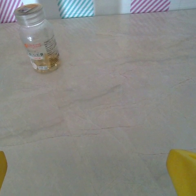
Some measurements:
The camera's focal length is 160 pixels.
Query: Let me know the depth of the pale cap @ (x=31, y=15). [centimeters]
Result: 20.6
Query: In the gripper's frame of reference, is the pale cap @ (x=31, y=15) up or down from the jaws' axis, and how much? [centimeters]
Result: 7.8 up
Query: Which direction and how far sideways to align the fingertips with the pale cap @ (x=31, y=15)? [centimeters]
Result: 6.9 to the left
